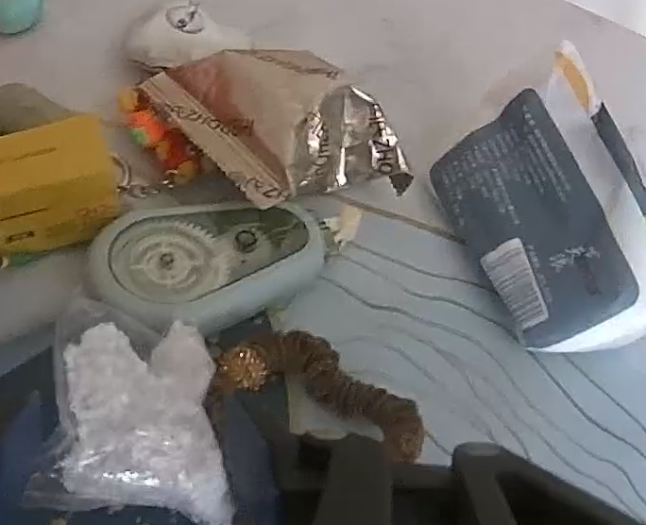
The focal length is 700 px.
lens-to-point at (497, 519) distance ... 77 mm
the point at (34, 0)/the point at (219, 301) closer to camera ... the point at (219, 301)
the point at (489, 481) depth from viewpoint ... 87 mm
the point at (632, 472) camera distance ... 222 mm
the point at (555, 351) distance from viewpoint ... 250 mm
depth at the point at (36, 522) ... 169 mm
